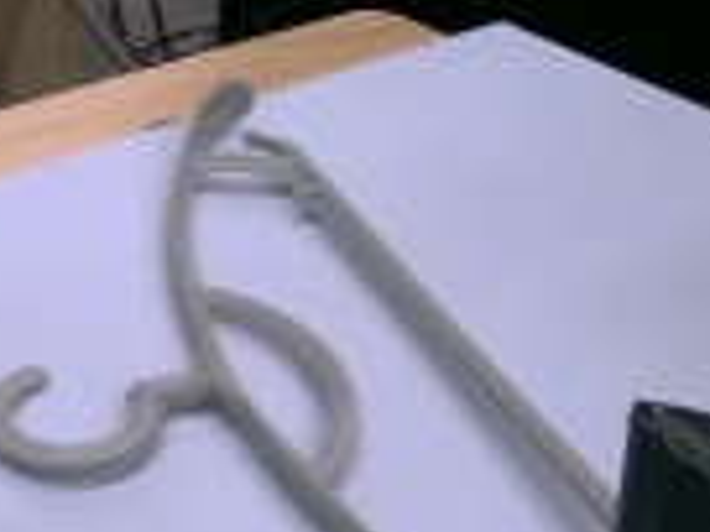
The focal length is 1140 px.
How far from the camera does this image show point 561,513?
1.297 feet

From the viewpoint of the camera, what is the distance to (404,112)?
2.136ft

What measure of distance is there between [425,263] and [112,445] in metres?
0.193

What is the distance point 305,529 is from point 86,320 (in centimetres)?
13.2

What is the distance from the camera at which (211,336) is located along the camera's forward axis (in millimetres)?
432

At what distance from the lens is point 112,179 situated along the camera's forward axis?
53.5 cm

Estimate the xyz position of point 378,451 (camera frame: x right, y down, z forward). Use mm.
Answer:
(7, 65, 406)

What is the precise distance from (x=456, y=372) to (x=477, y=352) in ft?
0.037

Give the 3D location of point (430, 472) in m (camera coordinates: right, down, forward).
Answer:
(0.025, 0.072, 0.401)

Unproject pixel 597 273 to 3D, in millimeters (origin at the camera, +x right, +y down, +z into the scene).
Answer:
(102, 5, 535)

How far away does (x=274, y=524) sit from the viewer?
0.365 metres

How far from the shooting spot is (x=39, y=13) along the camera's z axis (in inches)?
72.30

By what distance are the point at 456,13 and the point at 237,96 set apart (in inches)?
31.51

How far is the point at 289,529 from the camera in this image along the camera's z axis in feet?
1.197

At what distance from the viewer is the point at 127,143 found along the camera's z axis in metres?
0.571

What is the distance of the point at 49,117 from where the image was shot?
61.1 centimetres

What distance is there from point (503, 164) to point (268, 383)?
0.235 meters

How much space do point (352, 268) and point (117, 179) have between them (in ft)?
0.401
